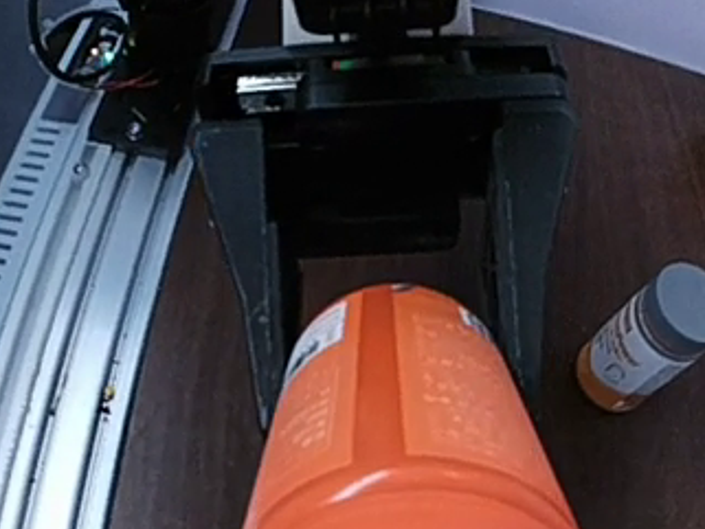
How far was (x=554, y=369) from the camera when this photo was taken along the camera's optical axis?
46.9 centimetres

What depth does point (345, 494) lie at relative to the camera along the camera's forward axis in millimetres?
85

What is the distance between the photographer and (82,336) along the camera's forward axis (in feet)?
1.389

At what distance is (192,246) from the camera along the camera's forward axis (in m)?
0.473

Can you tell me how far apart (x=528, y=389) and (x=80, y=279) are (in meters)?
0.349

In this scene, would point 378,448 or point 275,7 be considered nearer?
point 378,448

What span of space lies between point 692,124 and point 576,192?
18.3 cm

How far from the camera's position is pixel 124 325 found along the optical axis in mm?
433

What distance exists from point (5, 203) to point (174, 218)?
0.117 metres

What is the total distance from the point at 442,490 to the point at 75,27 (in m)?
0.579

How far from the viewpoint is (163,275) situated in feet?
1.500

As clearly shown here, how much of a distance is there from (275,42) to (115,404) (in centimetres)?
32.6

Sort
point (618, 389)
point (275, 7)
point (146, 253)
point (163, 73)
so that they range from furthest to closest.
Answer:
point (275, 7) > point (163, 73) > point (146, 253) > point (618, 389)

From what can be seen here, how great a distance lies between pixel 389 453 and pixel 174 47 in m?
0.471

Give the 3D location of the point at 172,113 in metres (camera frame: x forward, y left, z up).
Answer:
(0.518, 0.130, 0.108)

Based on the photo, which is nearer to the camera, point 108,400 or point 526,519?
point 526,519

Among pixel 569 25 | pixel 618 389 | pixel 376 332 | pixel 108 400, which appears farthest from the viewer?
pixel 569 25

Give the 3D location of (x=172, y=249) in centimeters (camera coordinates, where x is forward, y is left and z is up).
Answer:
(46.9, 11.5, 1.0)

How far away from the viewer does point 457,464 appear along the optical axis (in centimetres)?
8.9

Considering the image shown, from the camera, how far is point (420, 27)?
0.520 feet

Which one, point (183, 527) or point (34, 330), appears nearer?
point (183, 527)

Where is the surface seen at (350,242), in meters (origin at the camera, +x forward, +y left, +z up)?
(0.226, 0.001, 0.007)

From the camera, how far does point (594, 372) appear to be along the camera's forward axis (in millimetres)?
442
